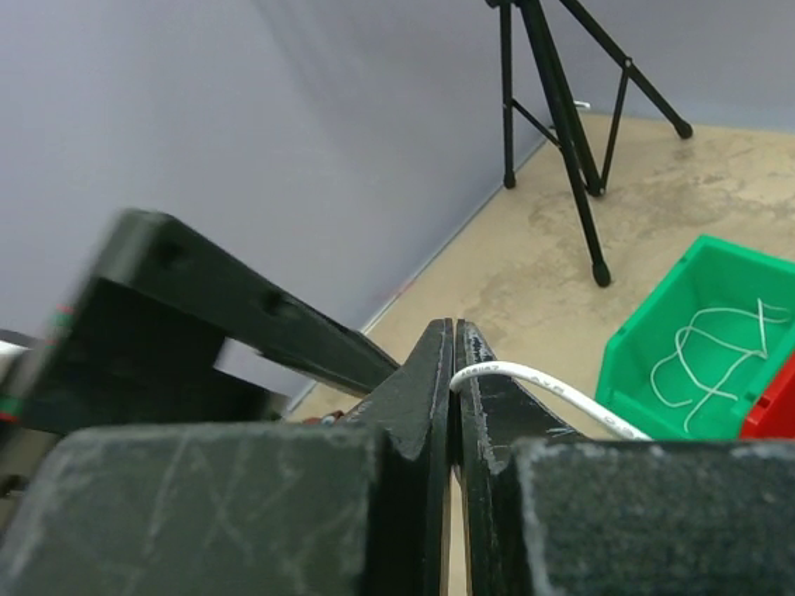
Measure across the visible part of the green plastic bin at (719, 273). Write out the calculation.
Actual size ≈ 11.8 cm
Edge pixels: (651, 294), (773, 377)
Apparent size = √((773 − 651)² + (377 − 294)²) = 148 px
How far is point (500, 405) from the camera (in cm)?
8.6
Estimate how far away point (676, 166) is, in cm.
69.0
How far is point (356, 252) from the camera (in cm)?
75.7
